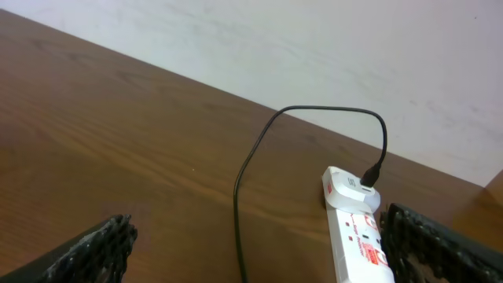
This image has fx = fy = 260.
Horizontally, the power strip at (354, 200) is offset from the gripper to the right.
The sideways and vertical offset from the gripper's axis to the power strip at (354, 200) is 135 millimeters right and 136 millimeters down.
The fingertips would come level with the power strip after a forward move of 197 millimeters.
